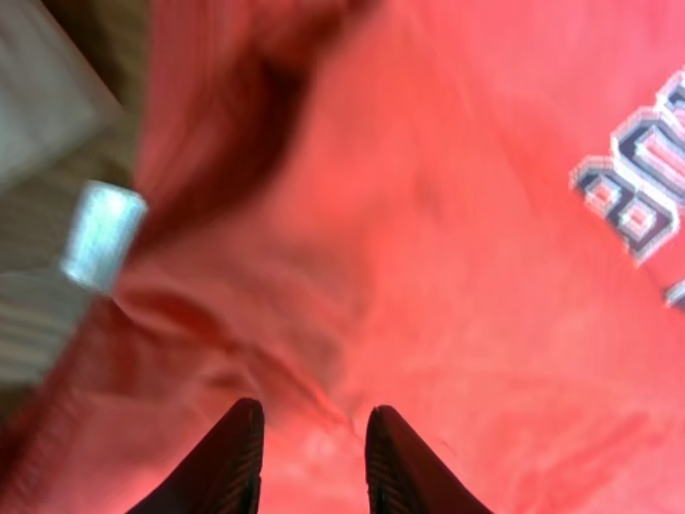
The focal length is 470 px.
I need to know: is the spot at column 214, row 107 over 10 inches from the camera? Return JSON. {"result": false}
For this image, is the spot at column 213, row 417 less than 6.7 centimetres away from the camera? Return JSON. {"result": false}
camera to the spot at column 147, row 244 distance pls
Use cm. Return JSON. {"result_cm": 13.4}
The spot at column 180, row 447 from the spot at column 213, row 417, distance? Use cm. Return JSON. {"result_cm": 1.6}
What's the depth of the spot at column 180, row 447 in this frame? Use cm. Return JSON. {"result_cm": 15.7}
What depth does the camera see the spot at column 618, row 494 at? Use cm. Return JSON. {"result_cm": 21.0}
